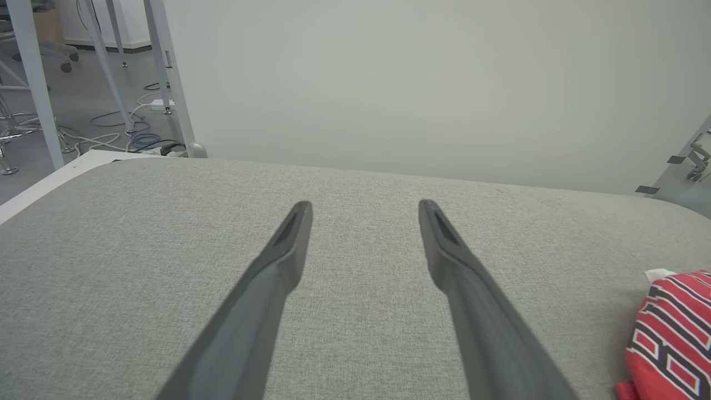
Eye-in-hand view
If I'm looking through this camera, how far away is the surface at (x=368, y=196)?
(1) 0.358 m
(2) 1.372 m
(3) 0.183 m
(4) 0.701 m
(1)
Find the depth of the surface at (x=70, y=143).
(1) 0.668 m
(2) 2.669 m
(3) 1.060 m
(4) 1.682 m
(3)
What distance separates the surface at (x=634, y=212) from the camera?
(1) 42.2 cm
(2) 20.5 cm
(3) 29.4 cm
(1)
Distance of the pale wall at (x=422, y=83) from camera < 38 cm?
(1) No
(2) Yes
(1)
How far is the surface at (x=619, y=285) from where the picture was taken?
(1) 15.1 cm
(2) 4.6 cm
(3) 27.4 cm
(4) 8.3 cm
(3)
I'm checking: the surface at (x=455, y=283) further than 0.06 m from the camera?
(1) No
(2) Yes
(2)
